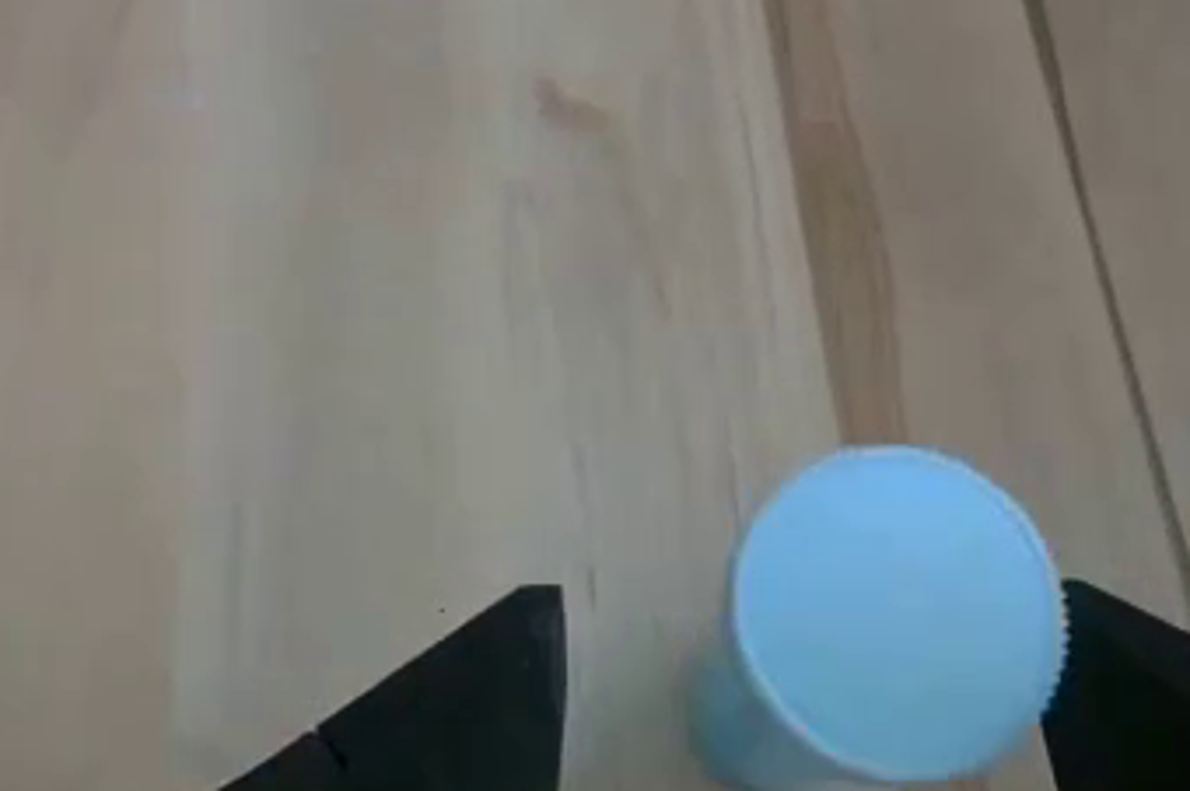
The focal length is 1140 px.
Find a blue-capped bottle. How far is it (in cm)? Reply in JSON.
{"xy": [883, 617], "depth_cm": 8.6}
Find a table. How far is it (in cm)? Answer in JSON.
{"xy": [236, 246], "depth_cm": 15.7}
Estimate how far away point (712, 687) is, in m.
0.132
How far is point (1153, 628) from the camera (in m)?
0.092
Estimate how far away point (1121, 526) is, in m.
0.156
